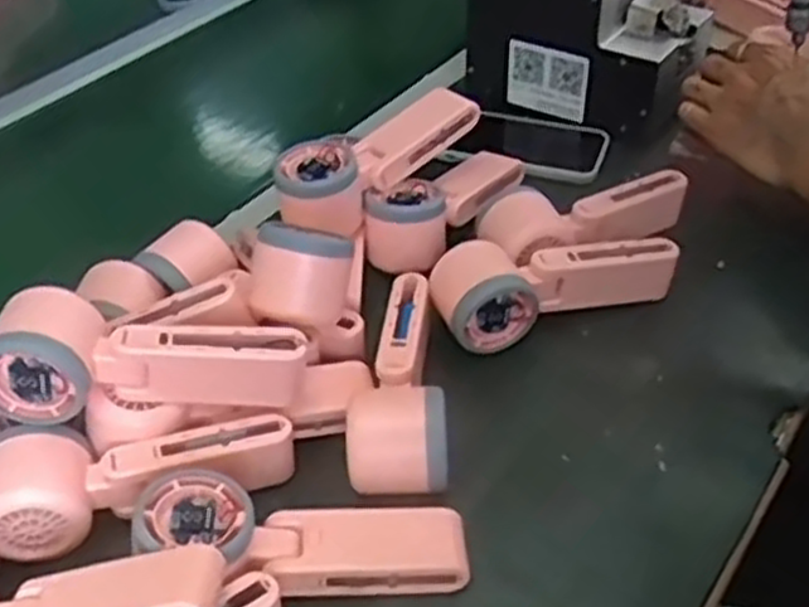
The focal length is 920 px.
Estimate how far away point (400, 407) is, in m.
0.542
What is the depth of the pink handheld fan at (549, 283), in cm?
62.9
